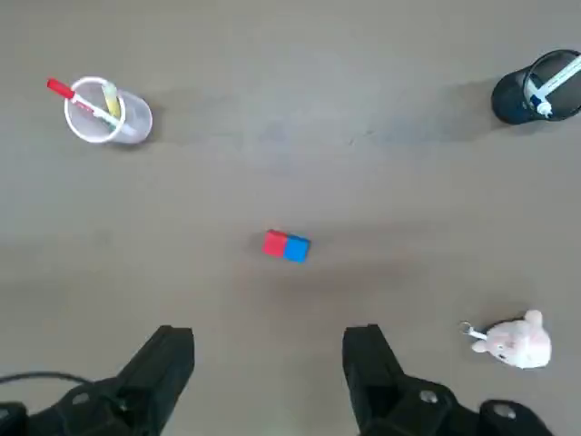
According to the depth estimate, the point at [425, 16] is 55.0 centimetres from the camera.
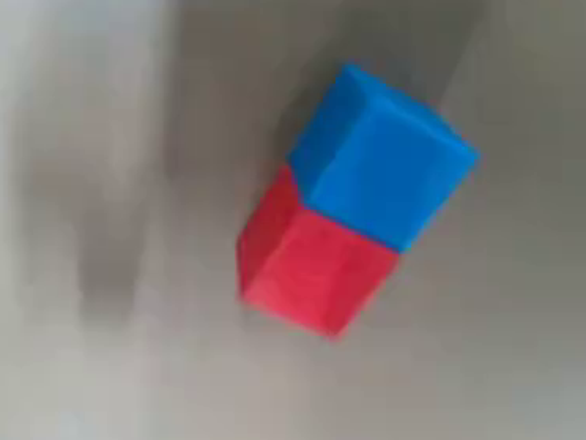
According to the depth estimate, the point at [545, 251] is 22.7 centimetres from the camera.
